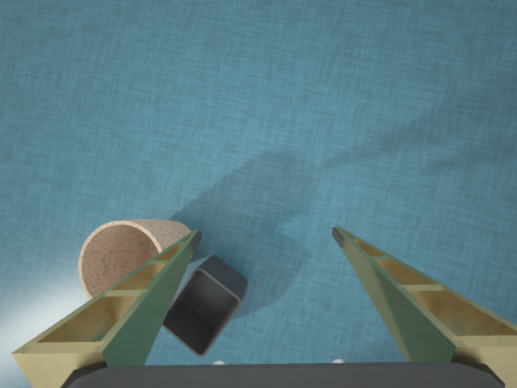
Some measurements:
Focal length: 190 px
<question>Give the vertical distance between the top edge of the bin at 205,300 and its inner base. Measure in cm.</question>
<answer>4.0 centimeters.</answer>
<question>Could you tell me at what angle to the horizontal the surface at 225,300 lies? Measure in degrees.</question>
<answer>0 degrees.</answer>
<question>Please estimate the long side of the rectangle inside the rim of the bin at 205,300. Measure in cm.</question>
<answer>6.6 centimeters.</answer>
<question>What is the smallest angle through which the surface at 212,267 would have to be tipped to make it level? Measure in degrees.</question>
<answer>90 degrees.</answer>
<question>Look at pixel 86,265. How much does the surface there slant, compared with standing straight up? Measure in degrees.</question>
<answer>3 degrees.</answer>
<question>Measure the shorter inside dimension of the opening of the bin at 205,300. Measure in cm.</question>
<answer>5.2 centimeters.</answer>
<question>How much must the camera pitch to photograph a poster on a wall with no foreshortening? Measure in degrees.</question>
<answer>84 degrees.</answer>
